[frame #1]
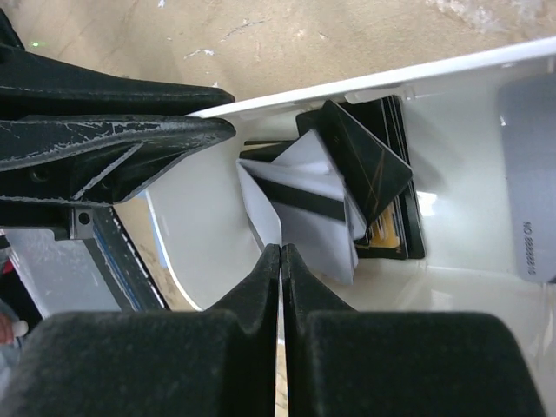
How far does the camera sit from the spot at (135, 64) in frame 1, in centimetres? 27.7
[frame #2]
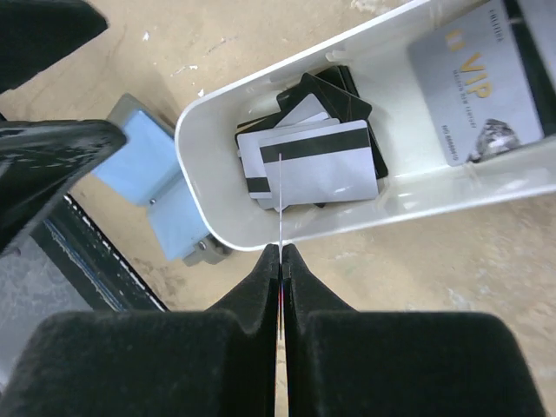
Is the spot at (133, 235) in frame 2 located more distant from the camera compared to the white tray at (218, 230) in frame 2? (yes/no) yes
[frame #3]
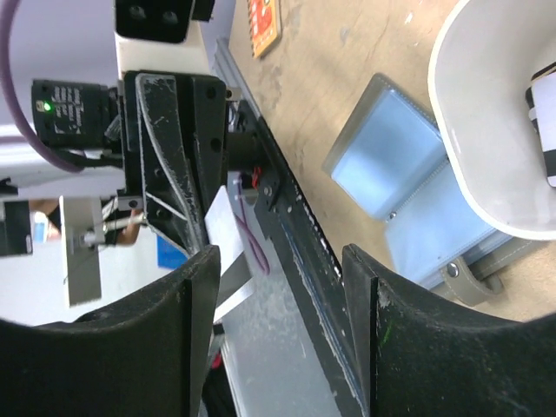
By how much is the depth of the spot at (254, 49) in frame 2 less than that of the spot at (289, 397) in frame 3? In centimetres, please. 23.8
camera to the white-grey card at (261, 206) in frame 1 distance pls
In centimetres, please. 19.7
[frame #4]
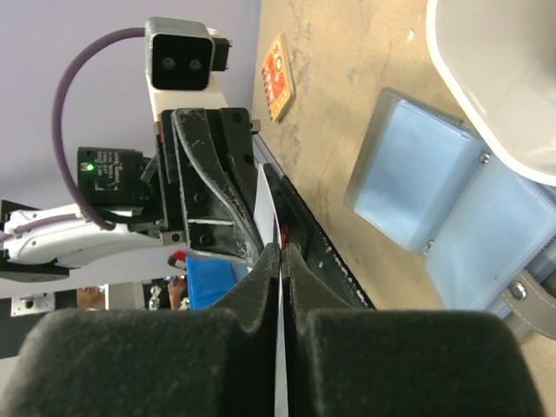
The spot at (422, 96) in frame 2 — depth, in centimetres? 23.1
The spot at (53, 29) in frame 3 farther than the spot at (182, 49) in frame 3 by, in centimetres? 34.8
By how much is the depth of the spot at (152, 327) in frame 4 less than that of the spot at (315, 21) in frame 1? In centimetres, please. 14.1
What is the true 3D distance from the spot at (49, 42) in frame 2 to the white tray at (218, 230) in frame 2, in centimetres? 14.0
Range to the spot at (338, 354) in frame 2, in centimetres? 3.2
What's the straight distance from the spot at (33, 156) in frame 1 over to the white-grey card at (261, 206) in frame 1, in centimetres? 11.1
